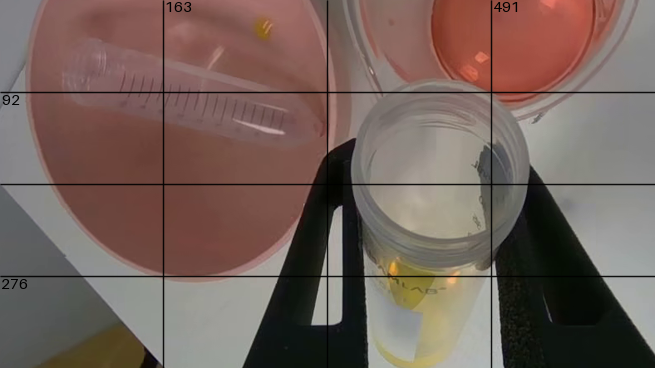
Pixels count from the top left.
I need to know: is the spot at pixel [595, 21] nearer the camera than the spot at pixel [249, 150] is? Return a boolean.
true
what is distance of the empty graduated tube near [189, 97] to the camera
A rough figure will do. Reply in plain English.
Its depth is about 256 mm.
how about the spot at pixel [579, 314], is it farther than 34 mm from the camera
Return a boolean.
true
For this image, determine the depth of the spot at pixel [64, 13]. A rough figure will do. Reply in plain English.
Approximately 247 mm.
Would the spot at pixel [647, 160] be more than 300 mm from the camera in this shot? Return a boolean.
false
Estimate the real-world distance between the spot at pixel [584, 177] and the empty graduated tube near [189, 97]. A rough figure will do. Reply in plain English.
It comes to 186 mm.
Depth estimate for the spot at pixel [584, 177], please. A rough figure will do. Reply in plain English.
About 234 mm from the camera.
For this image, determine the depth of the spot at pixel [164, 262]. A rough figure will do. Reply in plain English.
The spot at pixel [164, 262] sits about 244 mm away.
